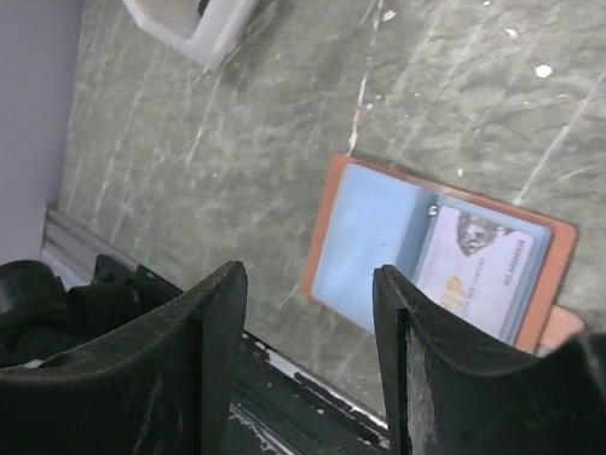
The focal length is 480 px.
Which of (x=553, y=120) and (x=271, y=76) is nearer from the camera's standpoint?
(x=553, y=120)

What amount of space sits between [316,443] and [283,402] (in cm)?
4.1

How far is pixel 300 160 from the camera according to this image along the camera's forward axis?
36.0cm

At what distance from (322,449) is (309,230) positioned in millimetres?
156

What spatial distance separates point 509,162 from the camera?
9.88 inches

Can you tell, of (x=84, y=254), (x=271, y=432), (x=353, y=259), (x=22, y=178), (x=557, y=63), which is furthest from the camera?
(x=22, y=178)

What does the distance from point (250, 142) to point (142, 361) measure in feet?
1.111

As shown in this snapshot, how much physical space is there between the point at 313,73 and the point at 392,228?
141mm

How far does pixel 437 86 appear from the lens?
11.07 inches

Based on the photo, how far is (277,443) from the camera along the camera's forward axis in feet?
1.207

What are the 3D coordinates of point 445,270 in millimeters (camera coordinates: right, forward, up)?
(80, 264, -24)

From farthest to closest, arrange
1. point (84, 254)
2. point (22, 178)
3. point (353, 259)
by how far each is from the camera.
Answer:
point (22, 178)
point (84, 254)
point (353, 259)

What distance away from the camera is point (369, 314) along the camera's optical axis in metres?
0.298

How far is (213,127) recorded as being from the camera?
43.7 centimetres

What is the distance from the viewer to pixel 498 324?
9.62 inches

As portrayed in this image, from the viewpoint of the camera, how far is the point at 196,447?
0.317 ft

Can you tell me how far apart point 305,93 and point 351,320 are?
0.560 feet

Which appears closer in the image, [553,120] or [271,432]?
[553,120]

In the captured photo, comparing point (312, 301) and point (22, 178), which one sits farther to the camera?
point (22, 178)

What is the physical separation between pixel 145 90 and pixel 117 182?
0.114 metres

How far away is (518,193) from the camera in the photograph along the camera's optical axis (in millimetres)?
248

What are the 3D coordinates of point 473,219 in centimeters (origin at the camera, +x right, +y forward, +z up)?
(9.3, 25.4, 0.4)

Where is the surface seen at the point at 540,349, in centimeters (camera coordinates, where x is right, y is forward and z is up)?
(12.1, 23.7, -6.2)
